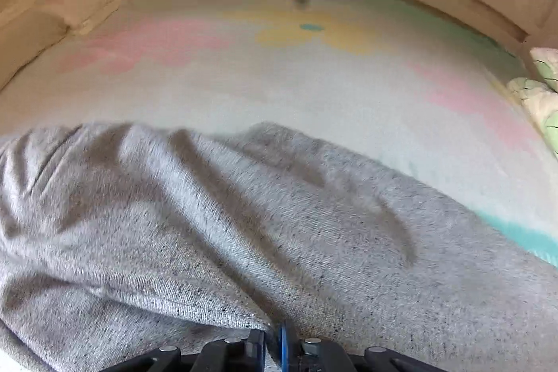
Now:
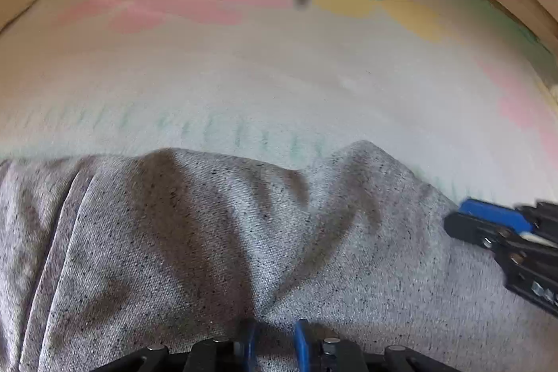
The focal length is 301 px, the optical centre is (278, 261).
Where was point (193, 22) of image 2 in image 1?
[138, 63]
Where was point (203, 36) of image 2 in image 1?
[142, 72]
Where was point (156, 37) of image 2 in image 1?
[111, 76]
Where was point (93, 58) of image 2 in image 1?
[69, 92]
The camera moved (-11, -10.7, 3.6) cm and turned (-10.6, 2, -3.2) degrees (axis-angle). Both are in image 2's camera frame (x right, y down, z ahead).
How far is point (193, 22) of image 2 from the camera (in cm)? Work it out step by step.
Same point in image 1: (138, 63)
Lens distortion: too large to triangulate
Depth ≈ 23.0 cm
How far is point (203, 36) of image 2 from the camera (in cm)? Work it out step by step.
Same point in image 1: (142, 72)
Lens distortion: too large to triangulate
Depth ≈ 22.7 cm
